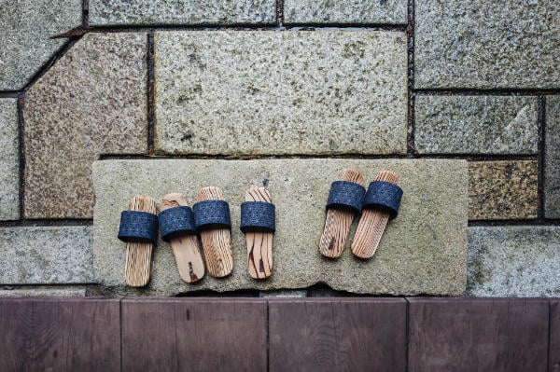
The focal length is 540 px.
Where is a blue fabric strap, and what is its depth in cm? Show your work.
Location: (138, 227)
Opposite edges: (120, 225), (157, 228)
Apparent span = √((157 - 120)² + (228 - 225)²) = 37 px
Physical span ≈ 10.1 cm
Depth = focal length × physical span / apparent span = 540 × 10.1 / 37 = 147.4 cm
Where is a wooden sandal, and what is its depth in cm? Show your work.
Location: (138, 239)
Opposite edges: (136, 286), (141, 195)
Apparent span = √((141 - 136)² + (286 - 195)²) = 91 px
Physical span ≈ 25.6 cm
Depth = focal length × physical span / apparent span = 540 × 25.6 / 91 = 151.9 cm
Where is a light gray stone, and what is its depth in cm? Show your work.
Location: (298, 223)
Opposite edges: (96, 214), (466, 234)
Apparent span = √((466 - 96)² + (234 - 214)²) = 371 px
Physical span ≈ 105.1 cm
Depth = focal length × physical span / apparent span = 540 × 105.1 / 371 = 153.0 cm
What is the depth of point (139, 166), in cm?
153.9
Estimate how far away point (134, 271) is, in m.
1.507
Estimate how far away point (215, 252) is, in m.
1.494
